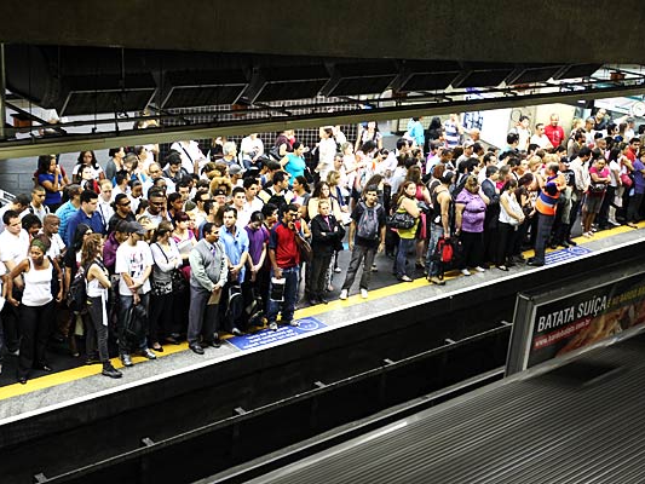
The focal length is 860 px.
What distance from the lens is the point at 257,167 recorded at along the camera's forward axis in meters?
12.6

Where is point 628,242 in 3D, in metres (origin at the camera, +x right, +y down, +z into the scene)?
(5.27, 0.01, 14.84)

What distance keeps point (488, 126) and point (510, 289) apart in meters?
8.52

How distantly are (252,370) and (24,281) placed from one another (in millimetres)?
2659

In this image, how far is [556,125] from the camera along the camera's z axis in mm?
17218

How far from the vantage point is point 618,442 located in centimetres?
510

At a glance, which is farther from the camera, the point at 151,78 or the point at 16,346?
the point at 16,346

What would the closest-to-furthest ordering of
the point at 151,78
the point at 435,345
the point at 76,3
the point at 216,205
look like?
1. the point at 76,3
2. the point at 151,78
3. the point at 216,205
4. the point at 435,345

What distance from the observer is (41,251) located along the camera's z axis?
26.6 ft

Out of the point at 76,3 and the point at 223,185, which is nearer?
the point at 76,3

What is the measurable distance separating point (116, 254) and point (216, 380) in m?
1.76

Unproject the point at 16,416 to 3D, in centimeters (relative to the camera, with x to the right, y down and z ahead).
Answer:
(-279, 159, 781)

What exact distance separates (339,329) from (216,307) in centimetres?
161

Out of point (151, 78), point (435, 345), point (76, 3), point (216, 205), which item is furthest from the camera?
point (435, 345)

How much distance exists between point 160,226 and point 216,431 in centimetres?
220

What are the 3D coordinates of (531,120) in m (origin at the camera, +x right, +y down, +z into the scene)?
(4.89, -2.84, 20.11)

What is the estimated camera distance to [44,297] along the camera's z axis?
27.1 feet

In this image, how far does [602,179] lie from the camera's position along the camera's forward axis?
14.1 metres

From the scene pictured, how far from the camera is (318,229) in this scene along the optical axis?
1023 cm

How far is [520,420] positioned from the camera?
5360mm

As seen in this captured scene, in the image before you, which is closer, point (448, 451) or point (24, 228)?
point (448, 451)

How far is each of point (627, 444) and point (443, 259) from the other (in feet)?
22.0

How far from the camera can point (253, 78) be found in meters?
7.02
